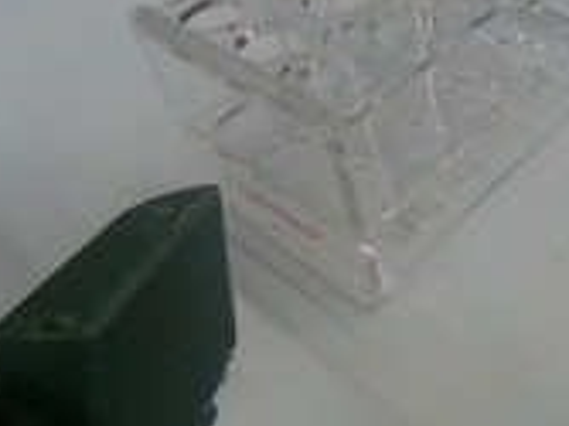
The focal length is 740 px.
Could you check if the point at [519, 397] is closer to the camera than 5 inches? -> no
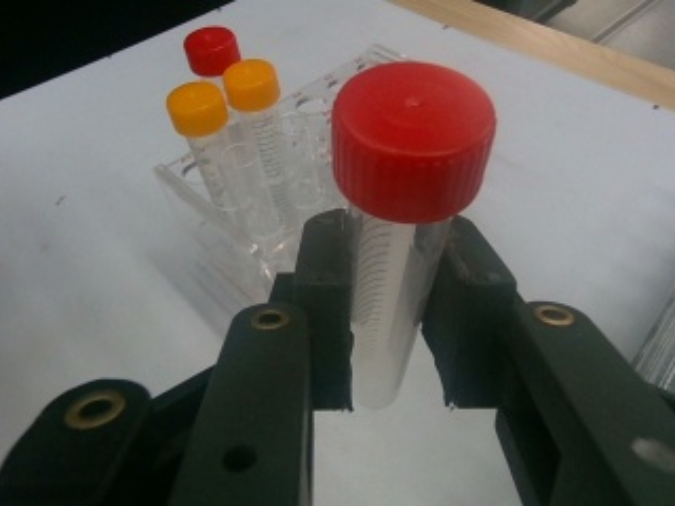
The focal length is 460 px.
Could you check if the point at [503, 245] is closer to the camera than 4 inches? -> no
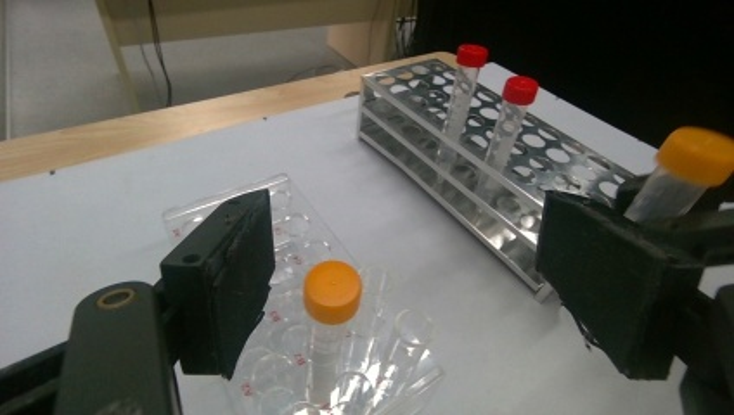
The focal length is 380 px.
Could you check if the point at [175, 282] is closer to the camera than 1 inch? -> no
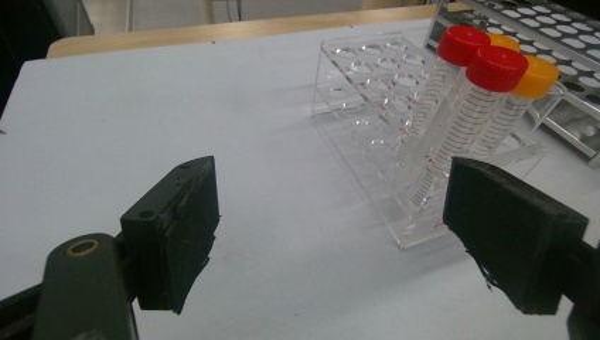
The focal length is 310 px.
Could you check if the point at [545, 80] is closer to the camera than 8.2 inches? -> yes
